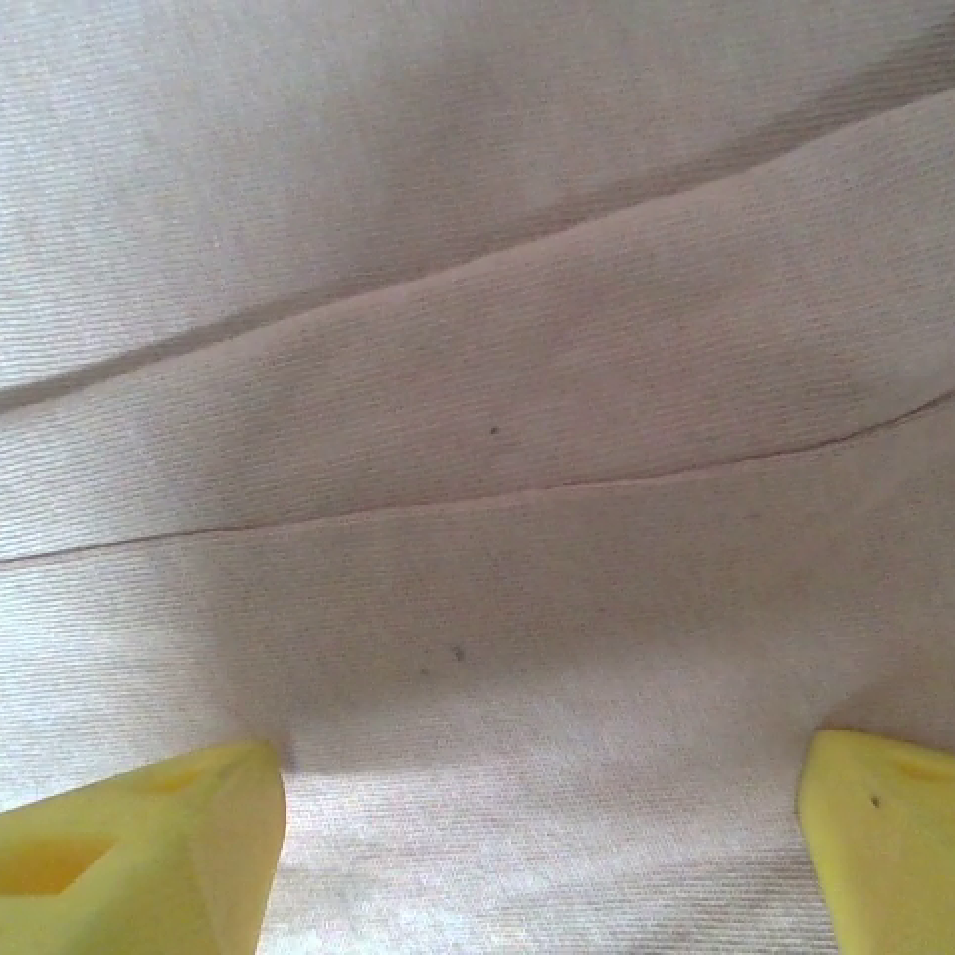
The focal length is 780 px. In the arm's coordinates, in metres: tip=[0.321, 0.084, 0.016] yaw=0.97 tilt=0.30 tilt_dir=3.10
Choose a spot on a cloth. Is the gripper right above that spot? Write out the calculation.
Cloth: at (528, 412)
Where the gripper would land: (550, 759)
Gap right in the picture ≈ -0.002 m
Gap up in the picture ≈ 0.044 m
Picture right, in the arm's axes = (cos(yaw), sin(yaw)) = (cos(0.97), sin(0.97)) = (0.565, 0.825)
Picture up, in the arm's axes = (-sin(yaw), cos(yaw)) = (-0.825, 0.565)
Move = gap right × picture right + gap up × picture up = -0.002 × (0.565, 0.825) + 0.044 × (-0.825, 0.565) = (-0.037, 0.023) m
Target = tip + move = (0.321, 0.084) + (-0.037, 0.023) = (0.284, 0.107) m
Length of the move = √((-0.037)² + 0.023²) = 0.044 m
Lined up (within 0.02 m)? 0.044 ≥ 0.02, so no
